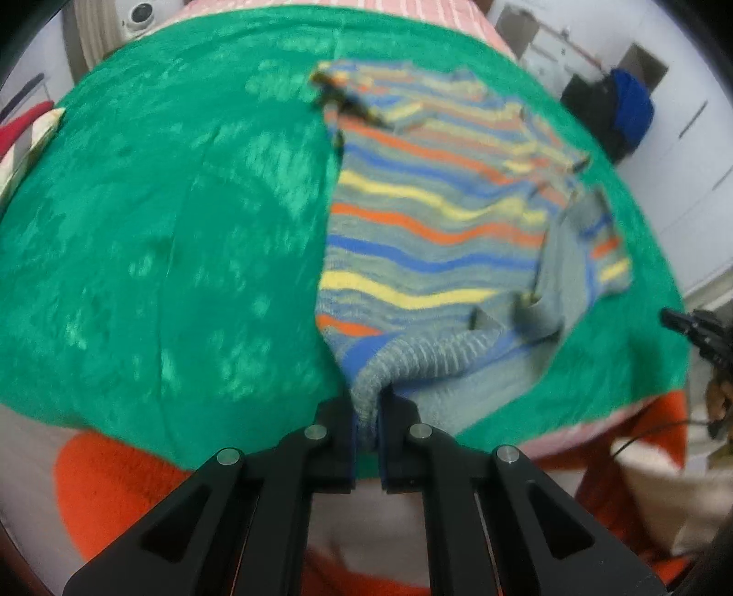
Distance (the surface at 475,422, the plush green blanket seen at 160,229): 0.265 meters
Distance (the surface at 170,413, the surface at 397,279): 0.172 meters
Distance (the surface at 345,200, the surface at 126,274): 0.178 meters
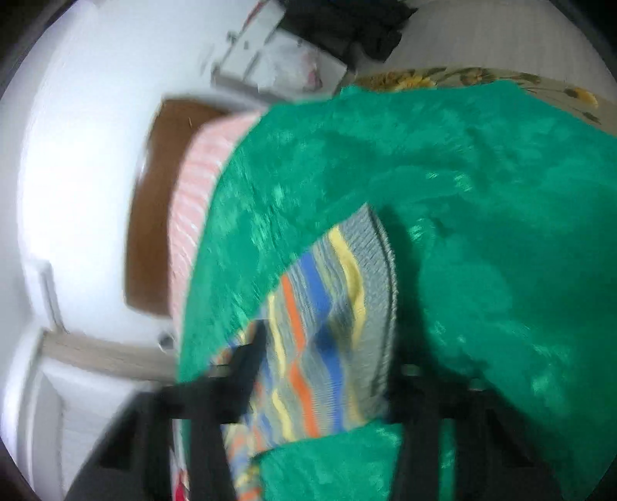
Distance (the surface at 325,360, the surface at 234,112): 1.867 meters
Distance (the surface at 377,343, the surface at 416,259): 0.048 meters
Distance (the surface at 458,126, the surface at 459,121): 0.005 meters
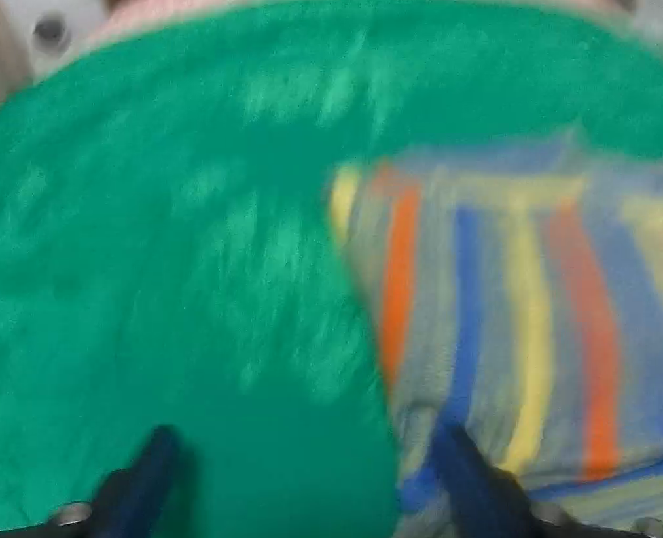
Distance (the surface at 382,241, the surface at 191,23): 0.700 meters
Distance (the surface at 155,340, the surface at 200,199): 0.087 meters
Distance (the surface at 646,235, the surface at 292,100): 0.242 meters
